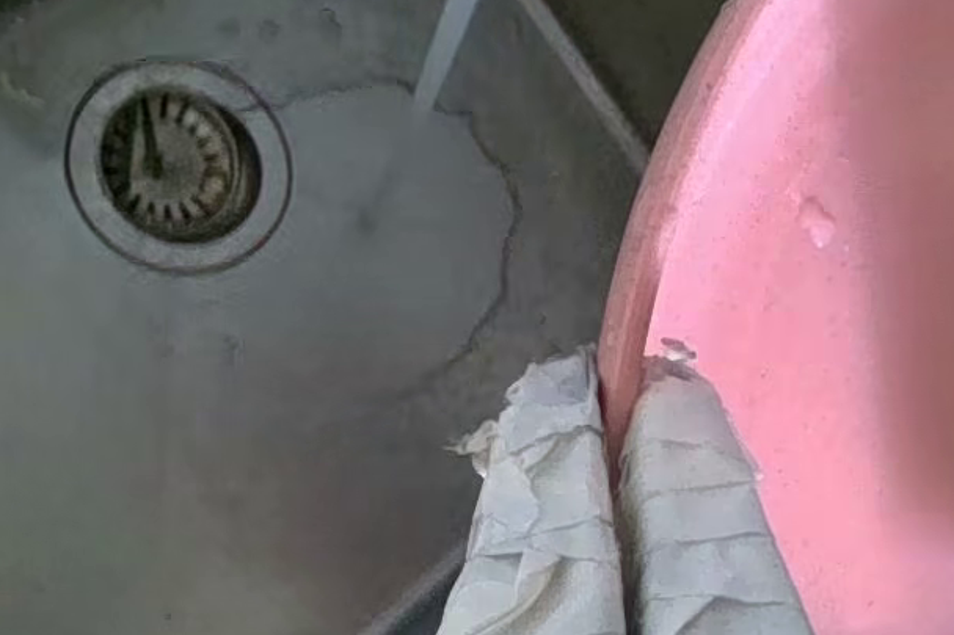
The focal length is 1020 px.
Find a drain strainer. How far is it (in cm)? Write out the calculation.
Position in the image: (173, 145)
Opposite edges: (68, 166), (287, 166)
Size in pixels = 287 − 68 = 219 px
Actual size ≈ 11.6 cm
Distance from the camera = focal length × actual size / size in pixels = 1020 × 11.6 / 219 = 54.0 cm
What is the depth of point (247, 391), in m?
0.560
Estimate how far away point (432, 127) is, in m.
0.608
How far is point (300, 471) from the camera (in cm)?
56.5
